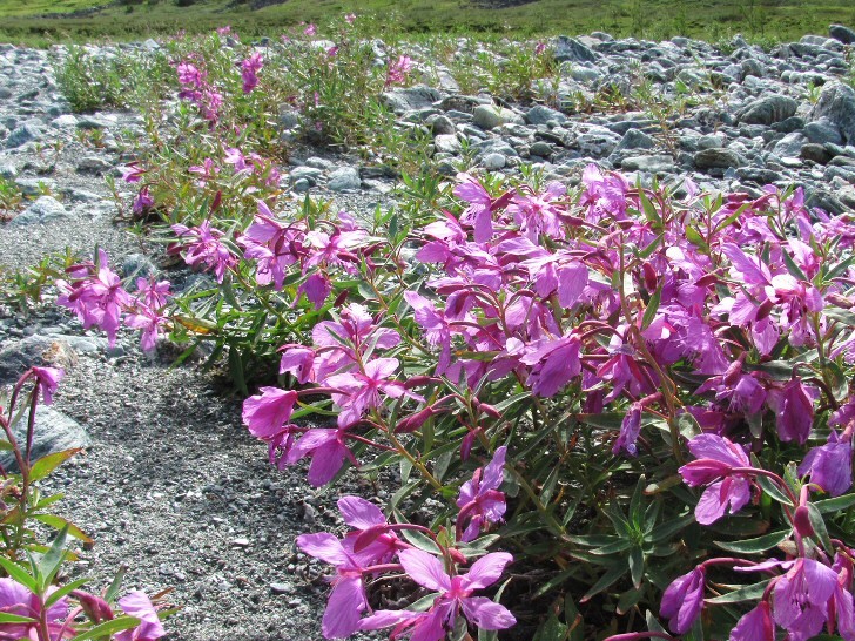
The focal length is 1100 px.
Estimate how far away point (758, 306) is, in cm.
131.8
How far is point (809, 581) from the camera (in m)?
1.196
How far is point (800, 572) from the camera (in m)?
1.199
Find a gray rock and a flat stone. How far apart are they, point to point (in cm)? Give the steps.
Gray rock: pixel (847, 113), depth ≈ 271.1 cm
Flat stone: pixel (768, 110), depth ≈ 281.6 cm
Difference across the image ≈ 17.1 cm
Depth difference = 281.6 - 271.1 = 10.5 cm
Straight-line distance = √(difference across the image² + depth difference²) = √(17.1² + 10.5²) = 20.1 cm
